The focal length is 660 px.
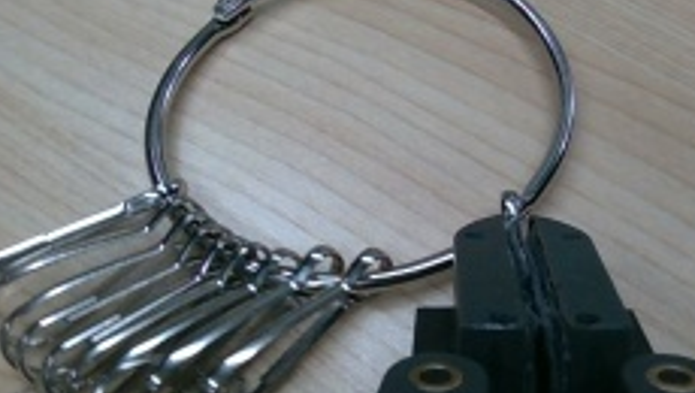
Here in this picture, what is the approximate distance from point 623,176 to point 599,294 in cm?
5.4

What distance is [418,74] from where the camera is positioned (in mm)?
146

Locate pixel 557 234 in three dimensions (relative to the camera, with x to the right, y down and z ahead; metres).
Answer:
(0.031, 0.006, 0.094)

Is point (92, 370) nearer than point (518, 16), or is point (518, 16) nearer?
point (92, 370)

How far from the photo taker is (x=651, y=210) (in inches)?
4.73

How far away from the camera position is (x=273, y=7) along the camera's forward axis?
6.36 inches

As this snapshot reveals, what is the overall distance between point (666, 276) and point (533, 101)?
4.7cm

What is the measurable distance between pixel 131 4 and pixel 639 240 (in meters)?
0.13

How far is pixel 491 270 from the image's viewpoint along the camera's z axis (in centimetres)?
8.8

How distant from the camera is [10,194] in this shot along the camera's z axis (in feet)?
0.46

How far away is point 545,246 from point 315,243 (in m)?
0.05

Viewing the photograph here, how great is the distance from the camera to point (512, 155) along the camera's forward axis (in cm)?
13.1

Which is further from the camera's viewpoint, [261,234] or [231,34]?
[231,34]

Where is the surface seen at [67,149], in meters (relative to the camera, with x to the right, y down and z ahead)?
(-0.056, -0.009, 0.146)

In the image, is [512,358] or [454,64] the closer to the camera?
[512,358]

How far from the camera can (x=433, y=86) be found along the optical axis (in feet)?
0.47

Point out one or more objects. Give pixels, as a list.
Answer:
- large silver metal ring [361,107]

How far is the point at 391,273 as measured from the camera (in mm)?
120
